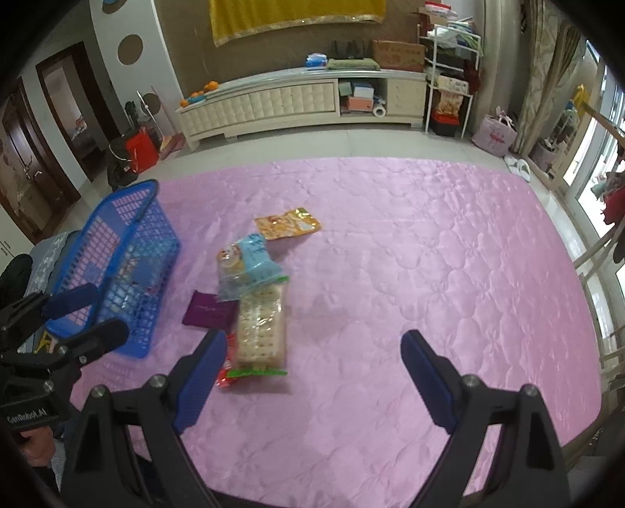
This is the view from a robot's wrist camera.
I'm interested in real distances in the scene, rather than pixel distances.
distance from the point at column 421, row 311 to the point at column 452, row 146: 4.9 feet
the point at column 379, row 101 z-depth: 4.1 feet
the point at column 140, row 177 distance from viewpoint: 4.9 feet
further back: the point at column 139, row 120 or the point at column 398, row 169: the point at column 139, row 120
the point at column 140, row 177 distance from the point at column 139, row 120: 1.8 feet
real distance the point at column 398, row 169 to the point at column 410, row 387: 1.3 feet
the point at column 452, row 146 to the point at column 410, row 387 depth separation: 3.3 feet
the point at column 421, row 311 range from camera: 0.9 feet
